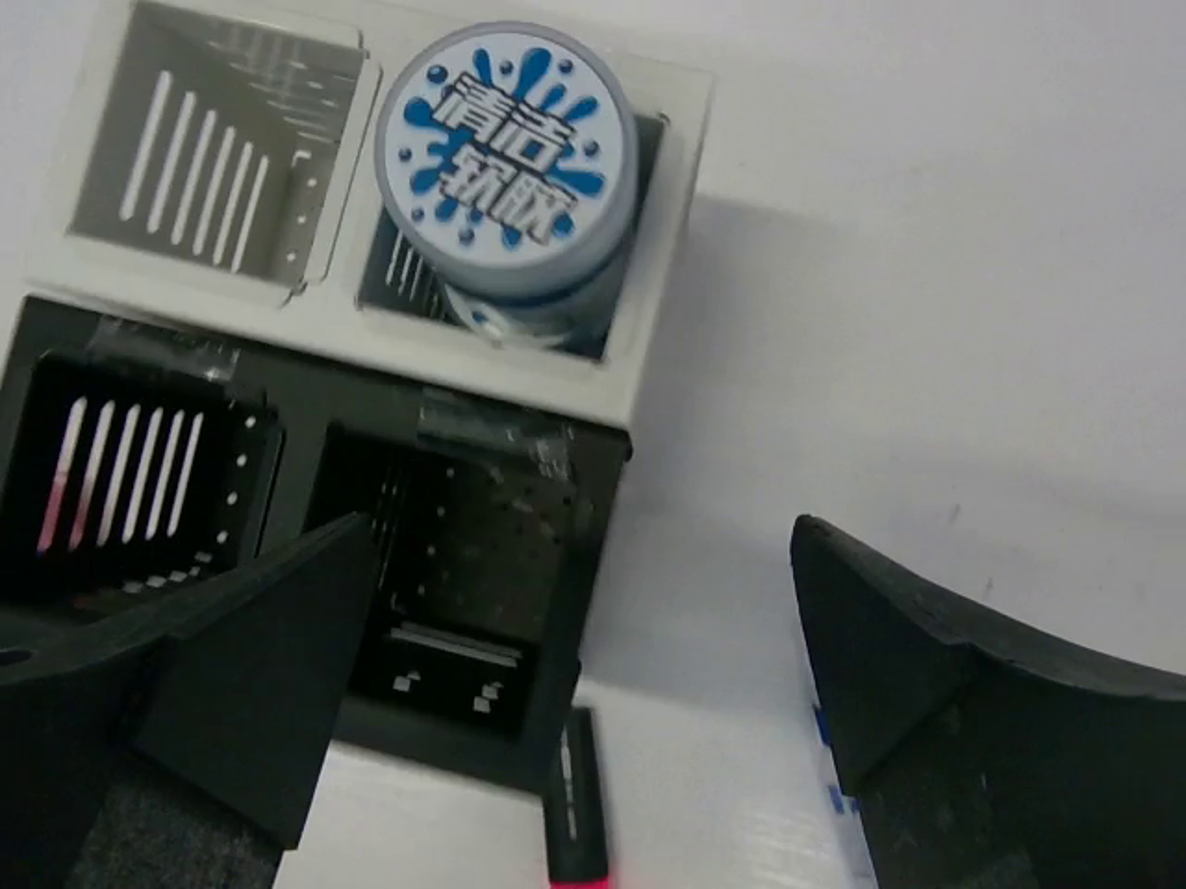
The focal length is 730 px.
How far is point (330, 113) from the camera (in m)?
0.27
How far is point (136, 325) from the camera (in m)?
0.21
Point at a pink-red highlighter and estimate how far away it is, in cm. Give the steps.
Position in the image: (579, 821)
Endpoints: (544, 803), (603, 797)
Apparent size = sqrt((603 - 544)**2 + (803 - 797)**2) = 59 px
Real size ~ 2.6 cm
Depth = focal length * real size / apparent size = 730 * 2.6 / 59 = 32.2 cm
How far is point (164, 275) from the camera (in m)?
0.21
